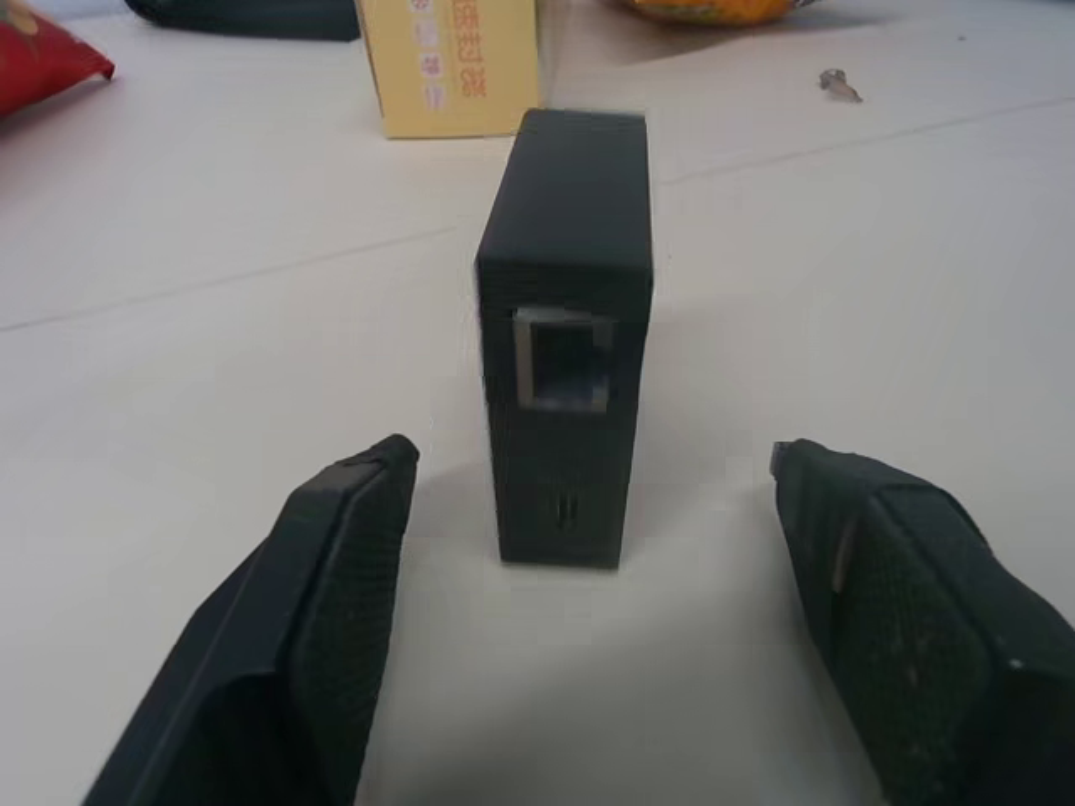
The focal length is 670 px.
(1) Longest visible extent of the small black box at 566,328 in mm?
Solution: 70 millimeters
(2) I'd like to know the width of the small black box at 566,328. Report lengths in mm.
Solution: 18 millimeters
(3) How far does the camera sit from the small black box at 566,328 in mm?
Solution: 73 millimeters
